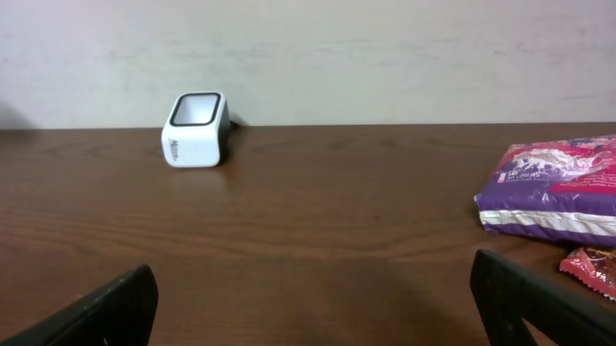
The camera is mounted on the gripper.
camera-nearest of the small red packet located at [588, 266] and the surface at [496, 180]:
small red packet located at [588, 266]
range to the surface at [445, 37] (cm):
51.5
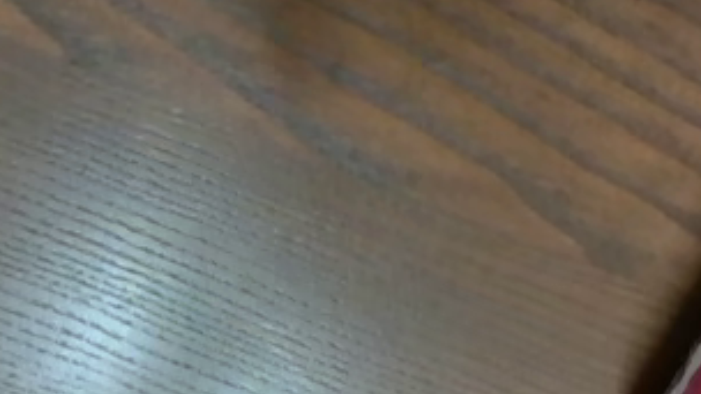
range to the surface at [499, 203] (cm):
21.9
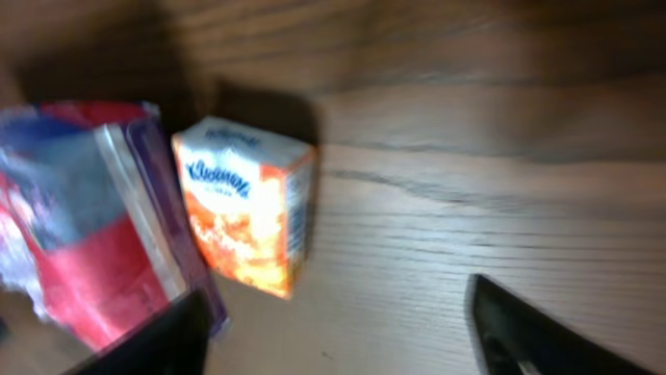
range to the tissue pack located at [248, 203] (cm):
13.5
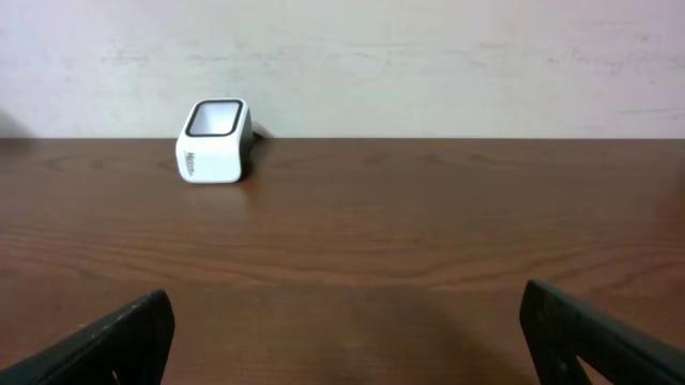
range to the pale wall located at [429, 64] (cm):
53.1
